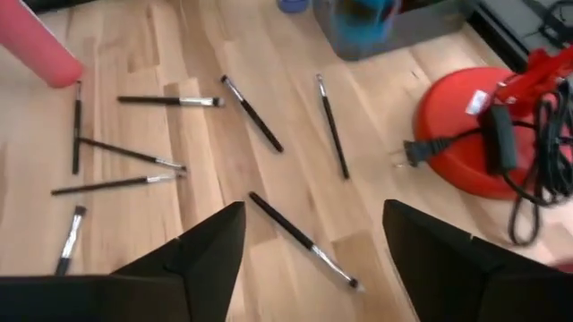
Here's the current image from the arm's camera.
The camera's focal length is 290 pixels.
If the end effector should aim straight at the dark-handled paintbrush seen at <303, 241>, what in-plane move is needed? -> 0.1 cm to the left, 10.6 cm down
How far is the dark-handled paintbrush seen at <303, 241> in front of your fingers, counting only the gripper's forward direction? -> 12.8 cm
